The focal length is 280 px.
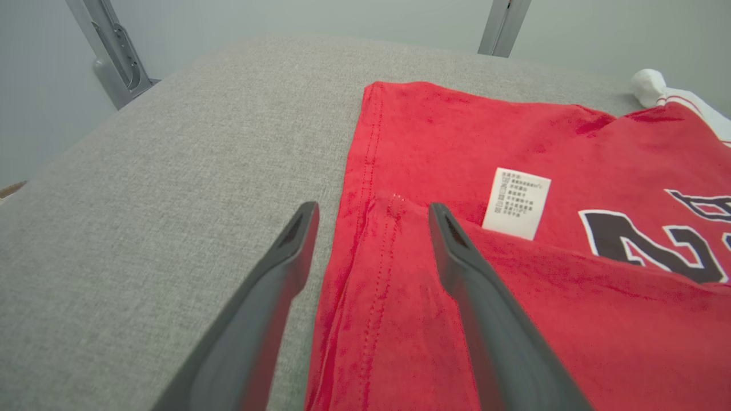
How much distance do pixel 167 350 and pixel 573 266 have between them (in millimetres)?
189

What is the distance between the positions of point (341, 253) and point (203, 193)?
98mm

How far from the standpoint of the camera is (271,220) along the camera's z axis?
15.9 cm

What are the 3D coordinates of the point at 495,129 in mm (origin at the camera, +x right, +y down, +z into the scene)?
(97, -48, 210)

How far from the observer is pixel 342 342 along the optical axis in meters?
0.110

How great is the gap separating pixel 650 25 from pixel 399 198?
763 mm

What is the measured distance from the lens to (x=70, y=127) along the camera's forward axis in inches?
20.08

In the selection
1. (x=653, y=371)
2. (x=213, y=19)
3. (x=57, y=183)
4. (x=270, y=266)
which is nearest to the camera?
(x=270, y=266)

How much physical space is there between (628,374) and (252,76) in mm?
339

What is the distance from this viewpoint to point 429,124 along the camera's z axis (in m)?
0.212

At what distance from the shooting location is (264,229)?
0.509 feet

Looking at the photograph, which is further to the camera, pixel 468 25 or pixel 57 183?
pixel 468 25

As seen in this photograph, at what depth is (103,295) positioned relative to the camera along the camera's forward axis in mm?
129

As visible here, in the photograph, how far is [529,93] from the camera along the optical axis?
0.268m

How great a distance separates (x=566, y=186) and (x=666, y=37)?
0.696 metres

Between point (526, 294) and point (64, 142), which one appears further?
point (64, 142)

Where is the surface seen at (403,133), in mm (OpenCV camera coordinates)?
(27, -44, 204)

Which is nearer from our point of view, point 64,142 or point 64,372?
point 64,372

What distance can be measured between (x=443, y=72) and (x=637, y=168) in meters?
0.187

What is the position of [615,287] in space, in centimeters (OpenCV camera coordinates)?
(11.9, 4.5, 12.8)

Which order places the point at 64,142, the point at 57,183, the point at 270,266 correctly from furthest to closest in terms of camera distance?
the point at 64,142 > the point at 57,183 > the point at 270,266

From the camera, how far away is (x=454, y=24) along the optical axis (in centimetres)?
61.8

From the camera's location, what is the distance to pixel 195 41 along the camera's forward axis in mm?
742
